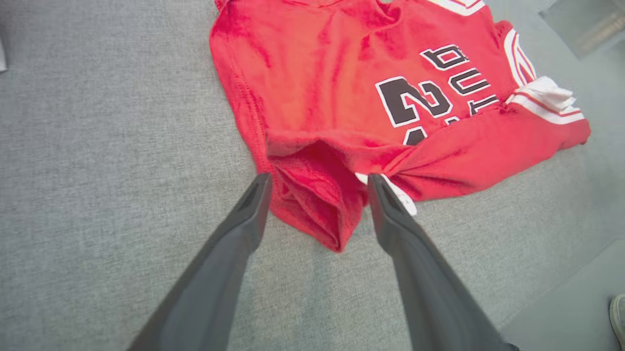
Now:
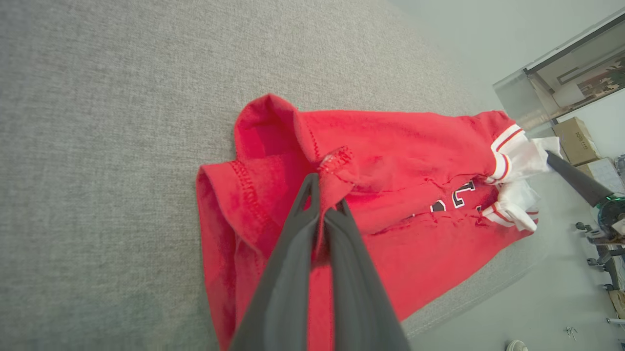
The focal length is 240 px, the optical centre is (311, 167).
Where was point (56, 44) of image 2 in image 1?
[125, 173]
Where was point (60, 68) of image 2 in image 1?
[135, 194]
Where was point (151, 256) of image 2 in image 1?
[243, 327]
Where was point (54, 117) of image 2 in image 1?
[144, 237]
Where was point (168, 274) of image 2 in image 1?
[259, 338]
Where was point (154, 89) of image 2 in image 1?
[208, 184]
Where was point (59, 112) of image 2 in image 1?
[146, 232]
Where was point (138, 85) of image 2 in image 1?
[195, 185]
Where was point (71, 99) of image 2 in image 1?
[151, 217]
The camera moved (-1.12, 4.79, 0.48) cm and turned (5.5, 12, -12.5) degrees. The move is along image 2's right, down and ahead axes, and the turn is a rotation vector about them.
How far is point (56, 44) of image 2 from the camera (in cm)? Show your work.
Match in image 1: (125, 173)
Lens distortion: too large to triangulate
Depth by eye ≈ 10.6 cm
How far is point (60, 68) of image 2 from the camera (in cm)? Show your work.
Match in image 1: (135, 194)
Lens distortion: too large to triangulate
Depth by eye ≈ 10.4 cm
